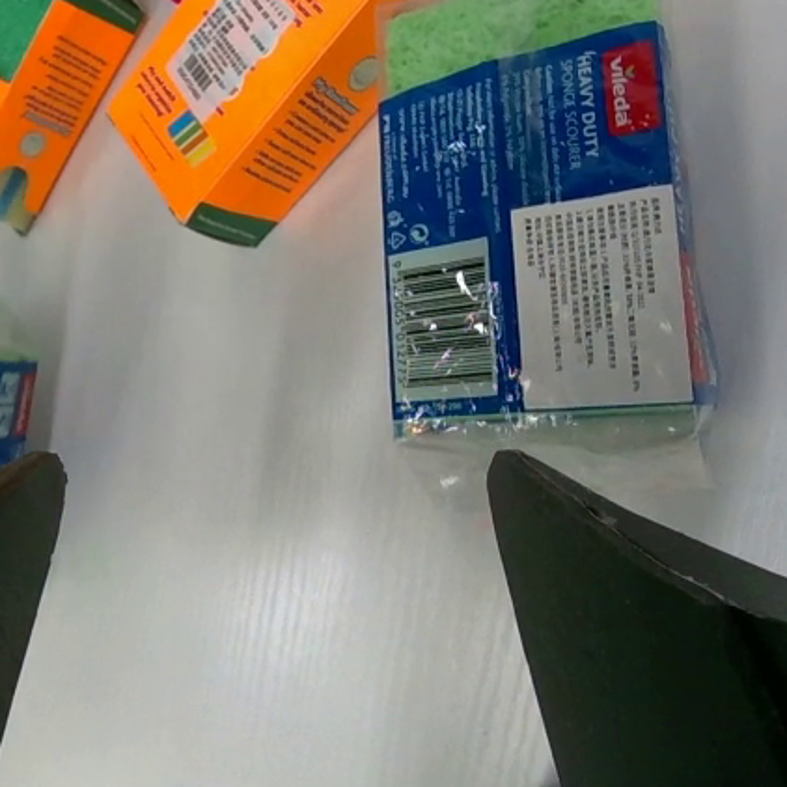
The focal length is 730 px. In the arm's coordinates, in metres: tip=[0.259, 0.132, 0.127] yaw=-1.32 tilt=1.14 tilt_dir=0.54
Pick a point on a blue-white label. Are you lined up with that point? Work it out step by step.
Blue-white label: at (541, 289)
Going straight down, the gripper lands at: (462, 480)
Error right in the picture ≈ 0.045 m
Error up in the picture ≈ 0.042 m
Picture right, in the arm's axes = (cos(yaw), sin(yaw)) = (cos(-1.32), sin(-1.32)) = (0.248, -0.969)
Picture up, in the arm's axes = (-sin(yaw), cos(yaw)) = (0.969, 0.248)
Move = error right × picture right + error up × picture up = 0.045 × (0.248, -0.969) + 0.042 × (0.969, 0.248) = (0.052, -0.033) m
New position = tip + move = (0.259, 0.132) + (0.052, -0.033) = (0.311, 0.099) m
Length of the move = √(0.052² + (-0.033)²) = 0.062 m
Lined up (within 0.02 m)? 0.062 ≥ 0.02, so no
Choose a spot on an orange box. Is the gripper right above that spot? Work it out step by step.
Orange box: at (43, 32)
Going straight down, the gripper lands at: (462, 480)
Error right in the picture ≈ -0.163 m
Error up in the picture ≈ 0.197 m
Picture right, in the arm's axes = (cos(yaw), sin(yaw)) = (cos(-1.32), sin(-1.32)) = (0.248, -0.969)
Picture up, in the arm's axes = (-sin(yaw), cos(yaw)) = (0.969, 0.248)
Move = error right × picture right + error up × picture up = -0.163 × (0.248, -0.969) + 0.197 × (0.969, 0.248) = (0.150, 0.207) m
New position = tip + move = (0.259, 0.132) + (0.150, 0.207) = (0.409, 0.339) m
Length of the move = √(0.150² + 0.207²) = 0.256 m
Lined up (within 0.02 m)? 0.256 ≥ 0.02, so no
